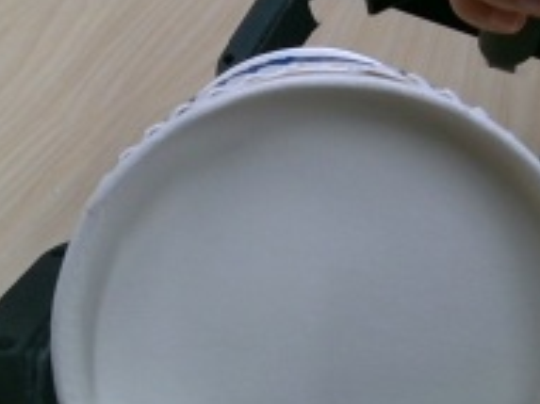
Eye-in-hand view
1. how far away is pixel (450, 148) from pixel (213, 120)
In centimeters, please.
2.7 centimeters
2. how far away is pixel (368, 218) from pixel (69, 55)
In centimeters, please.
32.7 centimeters
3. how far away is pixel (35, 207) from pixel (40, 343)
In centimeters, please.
21.5 centimeters
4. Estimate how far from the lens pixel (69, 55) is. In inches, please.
14.1 inches
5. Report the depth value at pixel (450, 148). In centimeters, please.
6.9 centimeters
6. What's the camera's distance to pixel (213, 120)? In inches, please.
2.6 inches
